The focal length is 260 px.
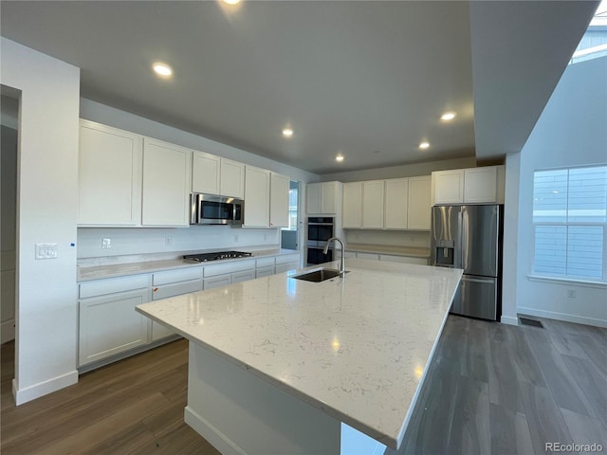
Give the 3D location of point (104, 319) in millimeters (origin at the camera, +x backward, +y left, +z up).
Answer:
(-2330, 1814, -844)

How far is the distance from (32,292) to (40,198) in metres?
0.70

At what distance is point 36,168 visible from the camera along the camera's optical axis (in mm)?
1908

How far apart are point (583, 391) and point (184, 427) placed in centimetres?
320

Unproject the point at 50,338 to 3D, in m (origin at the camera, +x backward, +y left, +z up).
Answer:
(-1.99, 1.97, -0.87)

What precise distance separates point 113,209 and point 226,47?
6.17ft

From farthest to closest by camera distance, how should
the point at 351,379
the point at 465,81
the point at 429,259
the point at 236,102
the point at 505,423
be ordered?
1. the point at 429,259
2. the point at 236,102
3. the point at 465,81
4. the point at 505,423
5. the point at 351,379

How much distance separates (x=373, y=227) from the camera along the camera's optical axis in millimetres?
5219

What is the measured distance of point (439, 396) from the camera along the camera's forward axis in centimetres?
208

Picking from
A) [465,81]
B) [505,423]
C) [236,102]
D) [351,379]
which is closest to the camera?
[351,379]

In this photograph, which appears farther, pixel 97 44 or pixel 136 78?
pixel 136 78

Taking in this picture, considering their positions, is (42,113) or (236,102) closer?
(42,113)

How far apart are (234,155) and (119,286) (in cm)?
262

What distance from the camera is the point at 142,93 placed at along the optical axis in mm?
2490

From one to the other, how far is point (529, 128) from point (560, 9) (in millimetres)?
1865

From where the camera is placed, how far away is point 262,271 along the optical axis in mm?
3982

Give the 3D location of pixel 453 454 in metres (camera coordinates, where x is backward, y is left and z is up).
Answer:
(-1.54, -0.91, -1.37)

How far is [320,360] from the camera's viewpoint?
911 millimetres

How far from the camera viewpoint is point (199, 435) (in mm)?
1630

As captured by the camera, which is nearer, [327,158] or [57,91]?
[57,91]

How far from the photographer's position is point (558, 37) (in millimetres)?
1291

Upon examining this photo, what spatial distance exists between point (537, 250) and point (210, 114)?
514 cm

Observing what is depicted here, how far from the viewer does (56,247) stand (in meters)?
2.00
